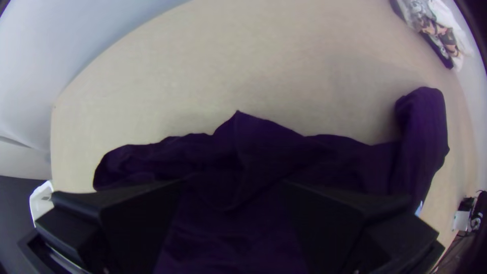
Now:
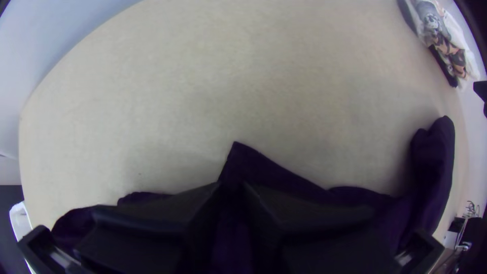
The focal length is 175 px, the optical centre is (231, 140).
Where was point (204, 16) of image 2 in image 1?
[220, 22]
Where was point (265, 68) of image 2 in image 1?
[263, 54]
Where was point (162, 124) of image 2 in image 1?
[192, 92]
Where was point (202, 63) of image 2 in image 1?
[219, 53]
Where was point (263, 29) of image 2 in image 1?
[262, 28]
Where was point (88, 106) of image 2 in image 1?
[131, 86]
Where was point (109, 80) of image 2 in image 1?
[149, 67]
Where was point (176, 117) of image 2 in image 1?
[202, 88]
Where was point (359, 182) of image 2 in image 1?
[345, 134]
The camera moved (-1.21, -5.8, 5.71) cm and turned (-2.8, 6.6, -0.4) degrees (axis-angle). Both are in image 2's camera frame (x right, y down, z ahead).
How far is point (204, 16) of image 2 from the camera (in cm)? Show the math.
Match in image 1: (220, 22)
Lens distortion: too large to triangulate
Estimated depth ≈ 16.6 cm
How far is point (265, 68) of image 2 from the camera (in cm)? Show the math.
Match in image 1: (263, 54)
Lens distortion: too large to triangulate
Estimated depth ≈ 15.4 cm
